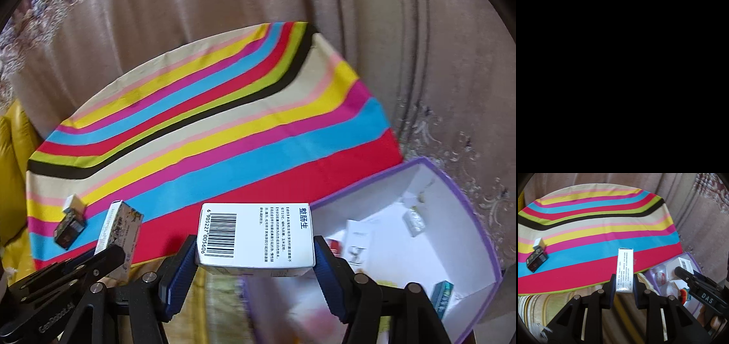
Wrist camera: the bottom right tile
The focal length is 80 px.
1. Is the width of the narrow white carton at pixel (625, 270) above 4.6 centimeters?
no
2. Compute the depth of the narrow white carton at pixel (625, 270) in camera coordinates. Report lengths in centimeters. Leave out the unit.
11.4
